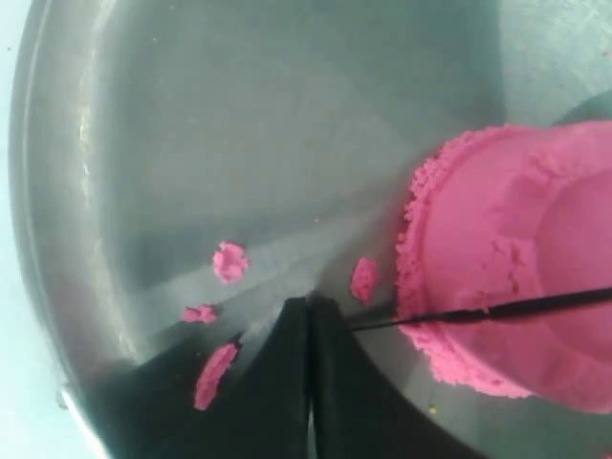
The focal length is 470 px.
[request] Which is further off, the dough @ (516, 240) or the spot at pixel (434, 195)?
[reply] the spot at pixel (434, 195)
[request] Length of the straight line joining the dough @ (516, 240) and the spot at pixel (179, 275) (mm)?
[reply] 76 millimetres
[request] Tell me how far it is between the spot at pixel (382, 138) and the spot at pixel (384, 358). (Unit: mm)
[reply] 57 millimetres
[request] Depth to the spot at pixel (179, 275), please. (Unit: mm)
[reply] 113 millimetres
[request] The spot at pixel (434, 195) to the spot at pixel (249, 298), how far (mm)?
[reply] 53 millimetres
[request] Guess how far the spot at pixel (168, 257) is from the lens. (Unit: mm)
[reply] 113 millimetres
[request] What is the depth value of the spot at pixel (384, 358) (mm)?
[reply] 122 millimetres
